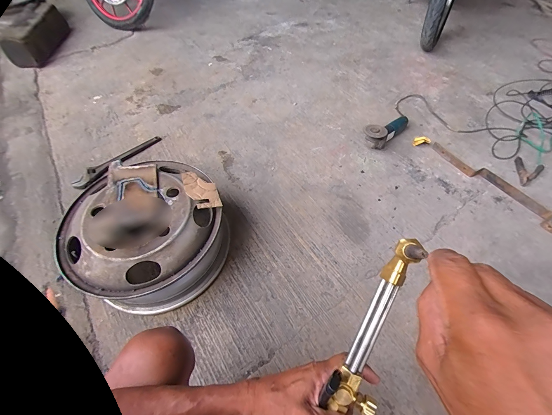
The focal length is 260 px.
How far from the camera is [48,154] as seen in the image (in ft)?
3.76

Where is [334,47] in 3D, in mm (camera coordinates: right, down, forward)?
(396, -1080, 1760)

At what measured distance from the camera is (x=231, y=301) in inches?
30.17

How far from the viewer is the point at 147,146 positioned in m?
1.17

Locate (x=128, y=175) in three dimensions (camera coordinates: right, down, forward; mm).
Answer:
(-432, -93, 760)

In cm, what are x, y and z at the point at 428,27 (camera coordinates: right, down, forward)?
(86.9, -102.7, 148.6)

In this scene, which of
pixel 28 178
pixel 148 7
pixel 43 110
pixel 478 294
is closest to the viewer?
pixel 478 294

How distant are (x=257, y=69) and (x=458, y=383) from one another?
1.75m

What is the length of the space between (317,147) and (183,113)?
0.71 meters

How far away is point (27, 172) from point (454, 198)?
171.4 cm

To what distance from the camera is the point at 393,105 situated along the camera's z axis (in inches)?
53.80

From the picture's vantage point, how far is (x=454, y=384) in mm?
140

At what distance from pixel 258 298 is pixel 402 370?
1.373ft

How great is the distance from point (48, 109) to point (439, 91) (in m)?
2.10

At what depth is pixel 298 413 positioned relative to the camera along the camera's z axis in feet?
0.92

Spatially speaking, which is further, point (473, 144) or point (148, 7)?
point (148, 7)

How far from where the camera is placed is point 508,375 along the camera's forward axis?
0.395ft

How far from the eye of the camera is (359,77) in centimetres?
152.1

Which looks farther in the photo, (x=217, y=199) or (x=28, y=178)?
(x=28, y=178)

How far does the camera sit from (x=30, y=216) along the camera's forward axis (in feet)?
3.08

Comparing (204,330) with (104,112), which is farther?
(104,112)

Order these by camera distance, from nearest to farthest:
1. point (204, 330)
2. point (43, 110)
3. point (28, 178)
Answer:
point (204, 330) < point (28, 178) < point (43, 110)

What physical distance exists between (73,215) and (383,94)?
1.50 meters
